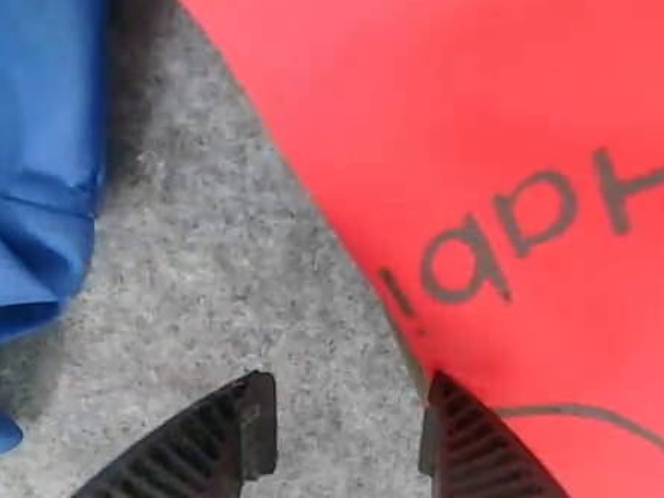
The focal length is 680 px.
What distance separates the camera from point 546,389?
0.426 feet

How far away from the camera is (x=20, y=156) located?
14.1 cm

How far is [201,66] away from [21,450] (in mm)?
111

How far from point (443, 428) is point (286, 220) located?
0.233 ft

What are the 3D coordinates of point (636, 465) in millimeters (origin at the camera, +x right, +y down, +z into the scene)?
(58, 41, 131)

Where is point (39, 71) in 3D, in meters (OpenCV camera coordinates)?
(-0.058, -0.035, 0.134)

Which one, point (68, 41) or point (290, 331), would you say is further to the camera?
point (290, 331)

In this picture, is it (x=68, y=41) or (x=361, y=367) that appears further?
(x=361, y=367)

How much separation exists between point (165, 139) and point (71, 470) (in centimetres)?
9.3

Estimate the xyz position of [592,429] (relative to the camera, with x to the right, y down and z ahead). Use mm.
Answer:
(49, 34, 130)

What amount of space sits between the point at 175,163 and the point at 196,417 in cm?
6.9

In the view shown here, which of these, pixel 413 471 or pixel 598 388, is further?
pixel 413 471

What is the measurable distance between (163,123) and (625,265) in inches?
4.01

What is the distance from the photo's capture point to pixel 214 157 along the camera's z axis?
160mm

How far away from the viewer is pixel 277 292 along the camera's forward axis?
0.170 m

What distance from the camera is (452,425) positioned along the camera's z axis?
0.114 metres

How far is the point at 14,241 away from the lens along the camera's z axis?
0.146 metres

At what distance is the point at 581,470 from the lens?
133 mm

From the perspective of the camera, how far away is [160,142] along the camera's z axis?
0.519 feet

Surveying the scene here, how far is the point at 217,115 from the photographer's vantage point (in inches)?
6.21

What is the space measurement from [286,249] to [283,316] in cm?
1.8
